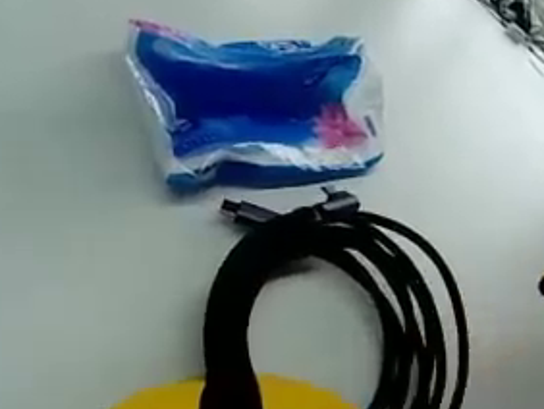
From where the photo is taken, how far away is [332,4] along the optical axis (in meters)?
0.373

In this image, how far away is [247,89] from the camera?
0.186 m

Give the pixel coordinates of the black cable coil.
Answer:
(344, 299)

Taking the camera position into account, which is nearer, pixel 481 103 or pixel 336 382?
pixel 336 382

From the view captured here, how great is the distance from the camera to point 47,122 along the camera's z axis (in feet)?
0.513

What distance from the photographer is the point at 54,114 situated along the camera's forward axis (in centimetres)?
16.1

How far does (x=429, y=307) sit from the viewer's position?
0.526 feet

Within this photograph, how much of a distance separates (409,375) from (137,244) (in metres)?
0.118

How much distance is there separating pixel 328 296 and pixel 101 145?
114mm

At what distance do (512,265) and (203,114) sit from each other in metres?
0.214

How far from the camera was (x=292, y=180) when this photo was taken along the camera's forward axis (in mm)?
193

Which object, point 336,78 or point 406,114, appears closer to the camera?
point 336,78

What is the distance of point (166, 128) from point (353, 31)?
0.265 m

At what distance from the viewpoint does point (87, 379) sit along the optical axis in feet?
0.353

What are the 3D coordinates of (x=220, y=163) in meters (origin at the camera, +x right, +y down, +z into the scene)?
(-0.021, -0.017, 0.167)

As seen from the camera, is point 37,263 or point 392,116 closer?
point 37,263

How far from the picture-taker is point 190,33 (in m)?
0.239

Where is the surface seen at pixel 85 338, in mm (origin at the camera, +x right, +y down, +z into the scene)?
(-58, 43, 115)
